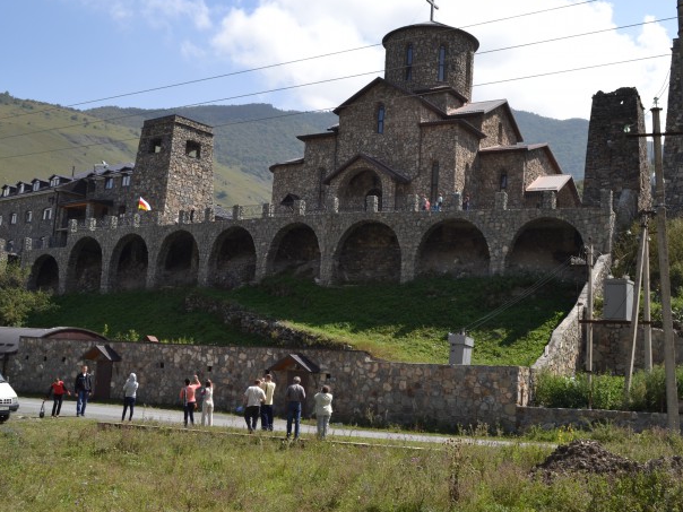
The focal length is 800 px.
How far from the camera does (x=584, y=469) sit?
1218 centimetres

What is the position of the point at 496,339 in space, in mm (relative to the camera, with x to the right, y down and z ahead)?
(5440, 2929, 28030)

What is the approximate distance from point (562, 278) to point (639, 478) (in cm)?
2252

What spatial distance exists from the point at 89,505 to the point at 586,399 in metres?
13.0

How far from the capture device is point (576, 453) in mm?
12851

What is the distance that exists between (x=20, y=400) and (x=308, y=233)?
1840 cm

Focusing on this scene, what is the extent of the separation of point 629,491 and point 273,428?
10.3m

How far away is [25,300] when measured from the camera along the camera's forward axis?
43.2m

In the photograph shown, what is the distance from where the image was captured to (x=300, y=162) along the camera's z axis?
153 feet

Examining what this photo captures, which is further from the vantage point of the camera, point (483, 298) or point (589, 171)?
point (589, 171)

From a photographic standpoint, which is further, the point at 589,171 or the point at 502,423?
the point at 589,171

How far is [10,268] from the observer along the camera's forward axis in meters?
49.3

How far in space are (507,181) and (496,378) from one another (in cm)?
2312

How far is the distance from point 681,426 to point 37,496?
1442 cm

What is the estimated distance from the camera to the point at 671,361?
1664 cm

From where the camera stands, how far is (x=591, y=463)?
40.5 ft

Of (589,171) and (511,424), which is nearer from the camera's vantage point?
(511,424)

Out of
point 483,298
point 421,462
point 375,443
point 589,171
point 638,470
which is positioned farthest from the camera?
point 589,171

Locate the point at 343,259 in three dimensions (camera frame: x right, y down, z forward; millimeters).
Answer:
(78, 166, 39286)

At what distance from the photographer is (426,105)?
42519 millimetres

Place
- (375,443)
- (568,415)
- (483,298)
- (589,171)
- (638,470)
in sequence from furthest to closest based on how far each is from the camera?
(589,171) > (483,298) > (568,415) > (375,443) > (638,470)

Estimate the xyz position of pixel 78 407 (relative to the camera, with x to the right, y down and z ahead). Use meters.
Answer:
(-7.33, 4.22, 22.16)

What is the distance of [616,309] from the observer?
75.8 feet
